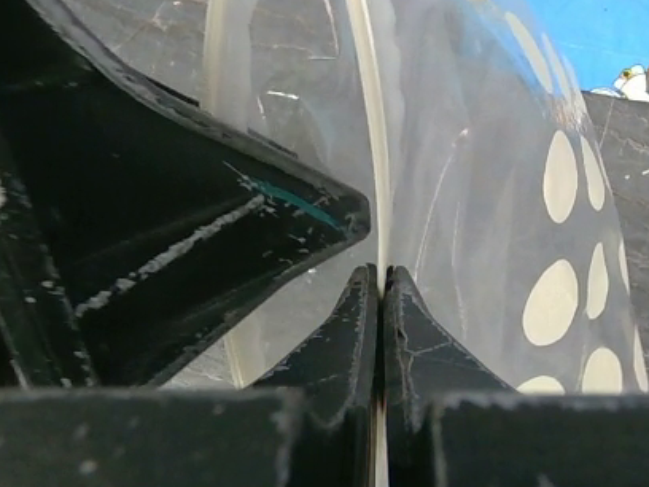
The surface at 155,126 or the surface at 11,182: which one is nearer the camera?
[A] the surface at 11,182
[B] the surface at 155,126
A

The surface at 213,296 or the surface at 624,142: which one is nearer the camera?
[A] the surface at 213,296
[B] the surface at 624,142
A

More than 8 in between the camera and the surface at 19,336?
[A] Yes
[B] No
B

